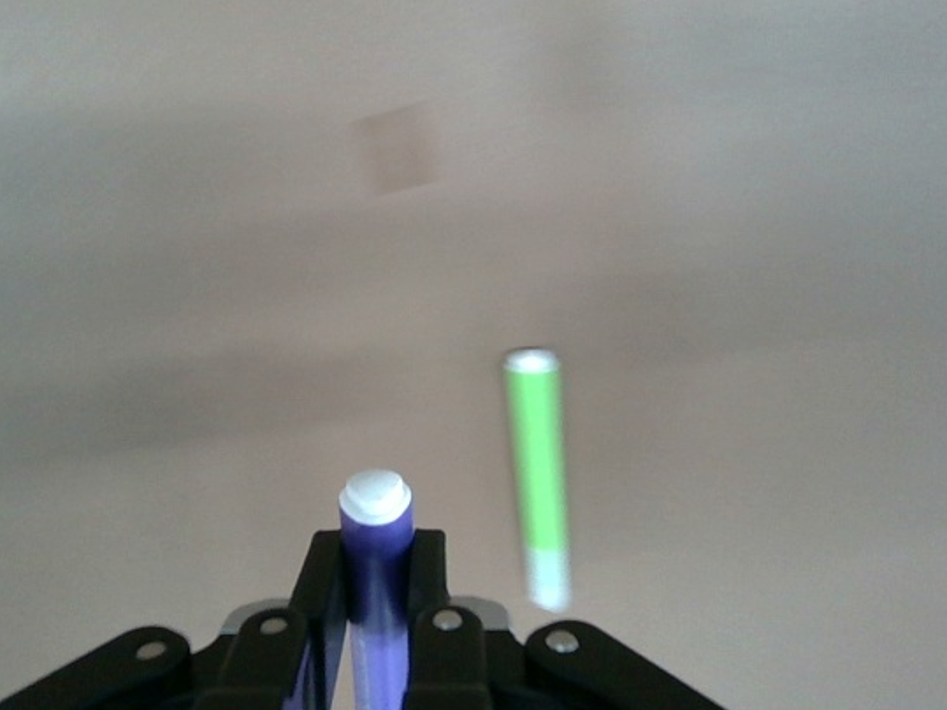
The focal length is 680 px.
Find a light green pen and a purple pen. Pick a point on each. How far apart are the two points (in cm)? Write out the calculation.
Light green pen: pixel (534, 471), depth ≈ 30.0 cm
Purple pen: pixel (378, 536), depth ≈ 14.2 cm
Gap across the image ≈ 6.3 cm
Depth gap = 30.0 - 14.2 = 15.8 cm
Distance = sqrt(gap across the image^2 + depth gap^2) = sqrt(6.3^2 + 15.8^2) = 17.0 cm
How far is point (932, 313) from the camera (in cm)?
29.5
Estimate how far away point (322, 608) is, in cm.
12.9
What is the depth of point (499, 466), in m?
0.301
